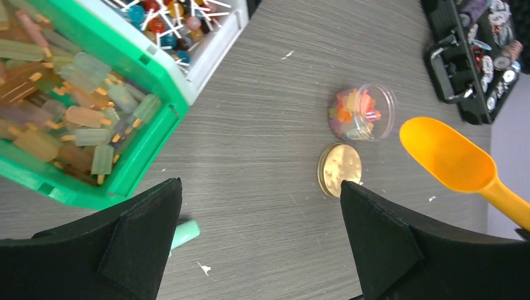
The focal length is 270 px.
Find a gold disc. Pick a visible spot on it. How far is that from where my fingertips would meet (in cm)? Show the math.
Where the fingertips would meet: at (260, 184), depth ≈ 14.9 cm
Gold disc: at (339, 162), depth ≈ 40.9 cm
Forward = object depth − fingertip depth = 40.9 − 14.9 = 26.0 cm
Right of the fingertips ≈ 11.6 cm
Down from the fingertips ≈ -0.1 cm
Total distance = √(forward² + right² + down²) = √(26.0² + 11.6² + (-0.1)²) = 28.5 cm
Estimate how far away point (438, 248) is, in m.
0.066
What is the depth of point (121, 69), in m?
0.232
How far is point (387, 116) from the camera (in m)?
0.398
